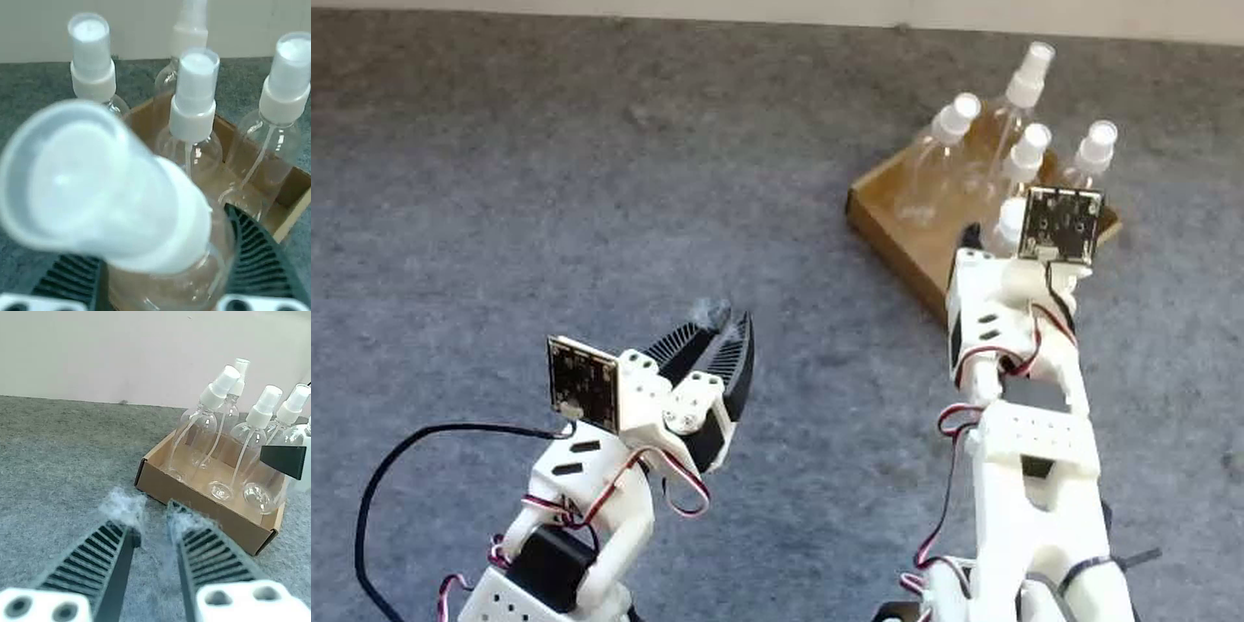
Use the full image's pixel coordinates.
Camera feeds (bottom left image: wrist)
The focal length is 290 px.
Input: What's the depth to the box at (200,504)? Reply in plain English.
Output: Roughly 29.9 centimeters from the viewpoint.
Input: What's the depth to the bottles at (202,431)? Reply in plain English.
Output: Roughly 32.6 centimeters from the viewpoint.
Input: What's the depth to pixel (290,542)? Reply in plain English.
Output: Roughly 34.3 centimeters from the viewpoint.
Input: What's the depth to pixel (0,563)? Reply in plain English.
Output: Roughly 22.0 centimeters from the viewpoint.
